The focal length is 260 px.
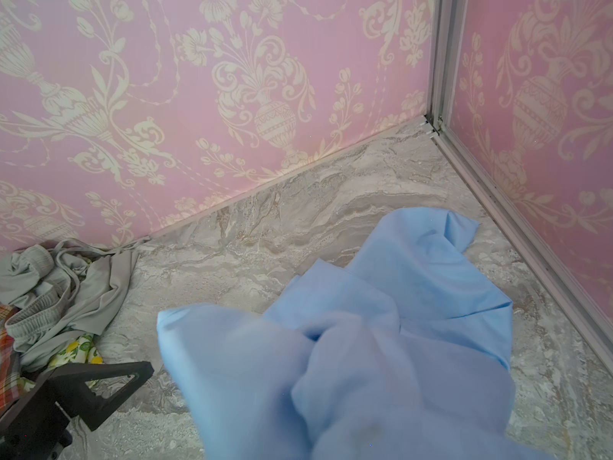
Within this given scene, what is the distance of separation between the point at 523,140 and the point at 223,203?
0.571m

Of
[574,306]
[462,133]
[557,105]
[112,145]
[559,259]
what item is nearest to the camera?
[557,105]

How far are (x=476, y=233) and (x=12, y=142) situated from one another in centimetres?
76.1

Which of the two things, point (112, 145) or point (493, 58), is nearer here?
point (493, 58)

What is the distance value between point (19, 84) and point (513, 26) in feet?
2.237

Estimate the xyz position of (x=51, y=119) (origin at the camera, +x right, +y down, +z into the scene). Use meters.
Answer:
(-0.407, -0.166, 0.421)

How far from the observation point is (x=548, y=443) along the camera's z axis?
271 mm

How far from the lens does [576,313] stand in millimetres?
317

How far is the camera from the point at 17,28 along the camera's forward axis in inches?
13.10

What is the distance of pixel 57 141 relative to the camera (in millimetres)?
450

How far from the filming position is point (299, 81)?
1.480 feet

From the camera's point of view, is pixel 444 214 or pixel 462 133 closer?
pixel 444 214

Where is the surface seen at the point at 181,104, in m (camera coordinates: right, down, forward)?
(-0.213, -0.201, 0.441)

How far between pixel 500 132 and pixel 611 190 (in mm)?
172

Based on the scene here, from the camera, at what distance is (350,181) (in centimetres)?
51.8

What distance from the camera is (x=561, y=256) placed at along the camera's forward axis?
373 millimetres

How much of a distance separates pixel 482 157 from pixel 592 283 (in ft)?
0.809

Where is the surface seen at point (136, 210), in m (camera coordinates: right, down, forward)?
(-0.388, -0.042, 0.603)

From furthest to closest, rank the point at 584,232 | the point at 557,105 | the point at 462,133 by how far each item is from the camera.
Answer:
the point at 462,133 > the point at 584,232 > the point at 557,105

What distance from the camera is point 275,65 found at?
424 millimetres

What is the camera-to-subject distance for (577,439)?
0.868ft

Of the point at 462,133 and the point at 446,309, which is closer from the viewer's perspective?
the point at 446,309

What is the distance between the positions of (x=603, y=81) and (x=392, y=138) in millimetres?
313
